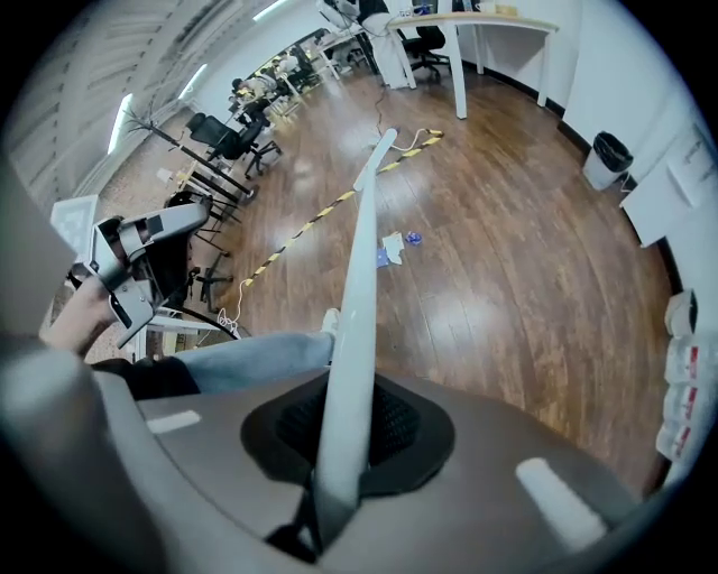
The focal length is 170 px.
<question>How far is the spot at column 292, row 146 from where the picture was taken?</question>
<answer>Approximately 172 centimetres</answer>
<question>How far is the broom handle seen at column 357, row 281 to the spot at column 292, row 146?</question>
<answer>Approximately 247 centimetres</answer>
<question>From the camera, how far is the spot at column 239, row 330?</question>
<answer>Approximately 123 centimetres</answer>
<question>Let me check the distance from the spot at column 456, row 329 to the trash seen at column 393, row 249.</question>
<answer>Approximately 47 centimetres</answer>
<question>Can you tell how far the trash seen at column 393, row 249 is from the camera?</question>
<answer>Approximately 84 centimetres</answer>
